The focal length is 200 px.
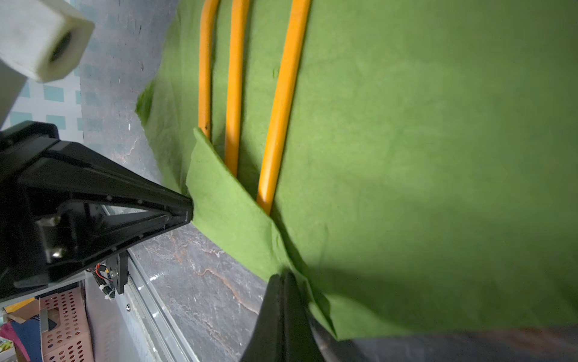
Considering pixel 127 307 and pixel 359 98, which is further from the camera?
pixel 127 307

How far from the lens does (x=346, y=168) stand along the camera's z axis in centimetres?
7.1

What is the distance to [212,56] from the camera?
4.49 inches

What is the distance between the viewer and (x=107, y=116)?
0.305m

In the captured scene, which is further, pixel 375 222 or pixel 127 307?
pixel 127 307

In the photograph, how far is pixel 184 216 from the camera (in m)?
0.143

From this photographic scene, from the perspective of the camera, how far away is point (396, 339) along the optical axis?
7.0 cm

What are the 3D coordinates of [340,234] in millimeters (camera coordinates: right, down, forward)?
(21, 21, 76)

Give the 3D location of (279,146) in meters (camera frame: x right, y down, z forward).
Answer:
(-0.002, -0.011, 0.085)

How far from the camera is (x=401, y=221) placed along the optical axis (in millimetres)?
63

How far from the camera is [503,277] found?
51 millimetres

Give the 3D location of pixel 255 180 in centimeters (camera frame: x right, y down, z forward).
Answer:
(-1.5, 0.3, 10.3)

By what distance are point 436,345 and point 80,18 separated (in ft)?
0.583

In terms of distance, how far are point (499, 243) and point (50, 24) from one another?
161 mm

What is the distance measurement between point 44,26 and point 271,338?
0.436 ft

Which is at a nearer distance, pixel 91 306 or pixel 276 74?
pixel 276 74

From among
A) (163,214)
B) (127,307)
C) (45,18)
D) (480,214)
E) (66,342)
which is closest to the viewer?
(480,214)

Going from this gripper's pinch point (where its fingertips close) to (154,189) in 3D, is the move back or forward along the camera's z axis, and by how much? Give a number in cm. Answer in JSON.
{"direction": "forward", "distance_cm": 3.8}

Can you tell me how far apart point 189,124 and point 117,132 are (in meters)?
0.213

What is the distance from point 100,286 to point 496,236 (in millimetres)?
531

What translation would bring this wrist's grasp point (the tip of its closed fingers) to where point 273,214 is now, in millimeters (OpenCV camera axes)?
(-4, -32, 2)

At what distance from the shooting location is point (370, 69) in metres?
0.062

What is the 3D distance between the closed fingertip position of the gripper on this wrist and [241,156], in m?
0.064

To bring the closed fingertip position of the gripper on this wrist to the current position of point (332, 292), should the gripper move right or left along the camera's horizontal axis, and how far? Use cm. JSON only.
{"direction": "right", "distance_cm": 2.1}

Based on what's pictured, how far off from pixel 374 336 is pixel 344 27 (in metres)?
0.100

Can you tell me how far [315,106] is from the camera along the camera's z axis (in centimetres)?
7.6

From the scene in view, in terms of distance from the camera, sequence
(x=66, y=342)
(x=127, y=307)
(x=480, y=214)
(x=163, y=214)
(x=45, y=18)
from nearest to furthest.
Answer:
(x=480, y=214) < (x=45, y=18) < (x=163, y=214) < (x=127, y=307) < (x=66, y=342)
